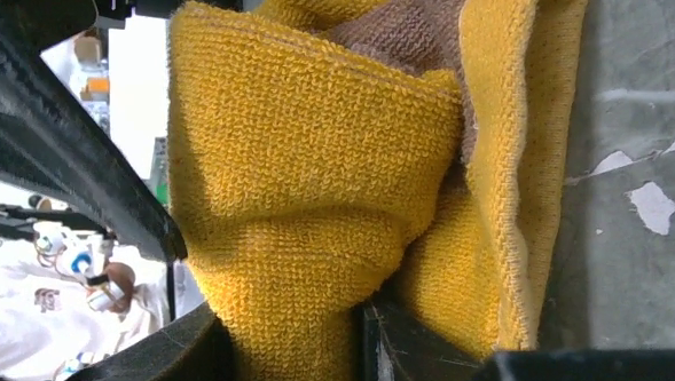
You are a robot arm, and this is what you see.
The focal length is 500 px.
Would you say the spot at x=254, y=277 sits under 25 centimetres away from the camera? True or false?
True.
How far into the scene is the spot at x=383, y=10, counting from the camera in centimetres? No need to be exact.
12
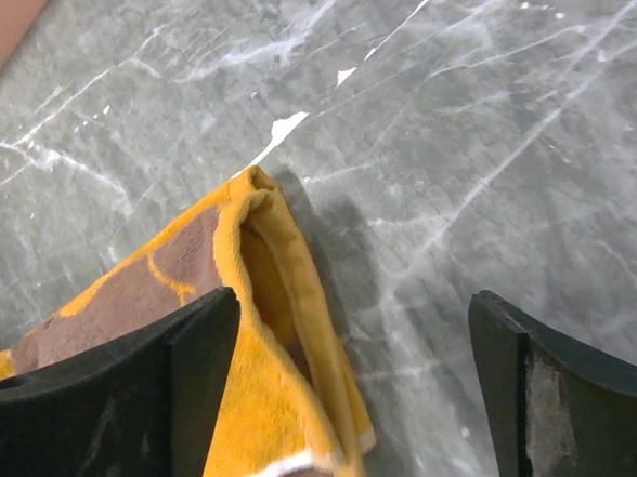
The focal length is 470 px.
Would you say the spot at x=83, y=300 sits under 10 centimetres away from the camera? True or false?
False.
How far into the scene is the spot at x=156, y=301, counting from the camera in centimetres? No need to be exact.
22
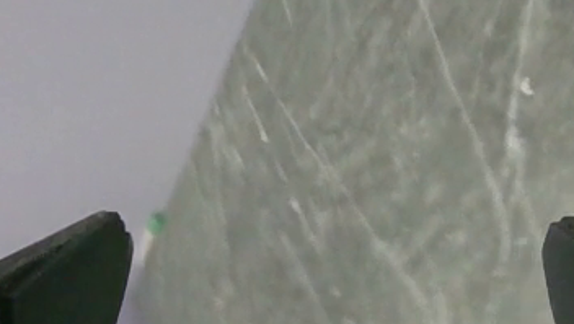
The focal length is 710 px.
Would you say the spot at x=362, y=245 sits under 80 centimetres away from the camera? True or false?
True.
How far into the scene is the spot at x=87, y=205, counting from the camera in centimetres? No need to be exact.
82
